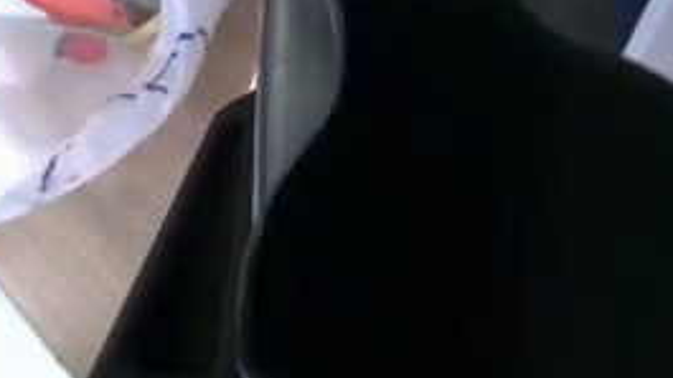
How far back is the spot at (118, 214) relative to the spot at (79, 158), as seen by the camera?
[1] 2.7 cm
[2] 5.7 cm
[3] 1.3 cm
=> [2] 5.7 cm
The spot at (107, 29) is how far from the camera?
[1] 119.8 cm
[2] 15.5 cm
[3] 30.6 cm
[4] 60.6 cm
=> [3] 30.6 cm
What's the range from the camera to the spot at (115, 39)?
[1] 32.9 cm
[2] 16.3 cm
=> [1] 32.9 cm
Find the depth of the spot at (1, 138).
[1] 29.2 cm
[2] 18.3 cm
=> [1] 29.2 cm
Tell me how far into the scene the spot at (46, 135) sits, measured from the camera.
[1] 95.0 cm
[2] 53.8 cm
[3] 167.8 cm
[4] 30.4 cm
=> [4] 30.4 cm
